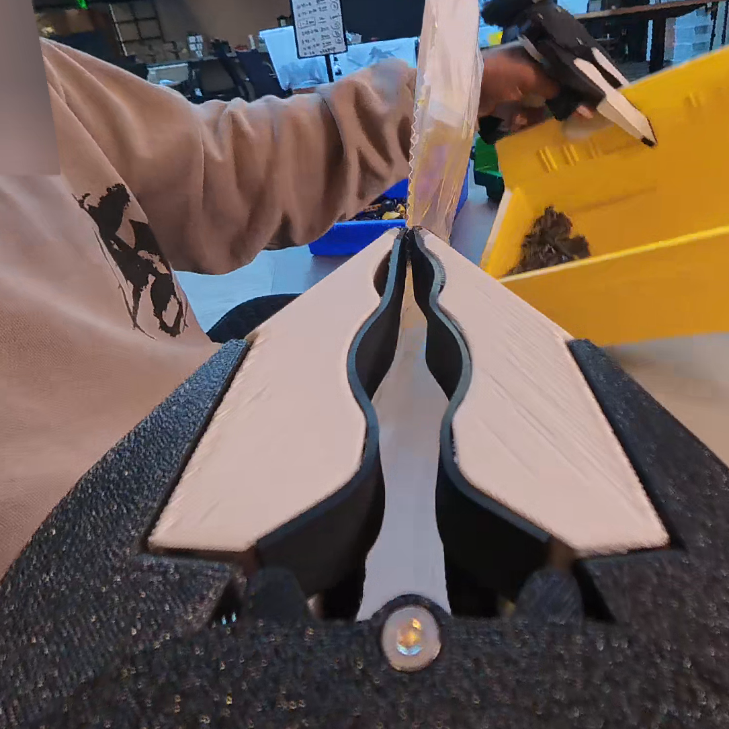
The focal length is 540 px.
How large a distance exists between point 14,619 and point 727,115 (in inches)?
20.85

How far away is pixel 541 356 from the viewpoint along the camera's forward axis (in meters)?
0.090

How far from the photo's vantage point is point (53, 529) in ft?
0.238

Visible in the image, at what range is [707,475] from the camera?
0.071 metres

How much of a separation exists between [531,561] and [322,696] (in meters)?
0.029

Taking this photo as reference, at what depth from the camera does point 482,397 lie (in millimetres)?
84

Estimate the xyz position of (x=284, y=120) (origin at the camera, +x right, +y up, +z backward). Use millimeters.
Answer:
(-77, 244, -518)

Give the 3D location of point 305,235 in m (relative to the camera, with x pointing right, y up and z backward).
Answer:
(-0.060, 0.141, -0.570)

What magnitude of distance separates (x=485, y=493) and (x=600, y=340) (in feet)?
1.077

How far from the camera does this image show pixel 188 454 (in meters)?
0.080

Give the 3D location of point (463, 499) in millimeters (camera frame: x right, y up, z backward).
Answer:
(13, -17, -73)

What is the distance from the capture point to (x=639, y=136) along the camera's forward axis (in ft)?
1.405

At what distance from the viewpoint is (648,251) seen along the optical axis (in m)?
0.298

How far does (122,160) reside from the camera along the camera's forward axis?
1.525ft

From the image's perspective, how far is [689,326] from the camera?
323mm
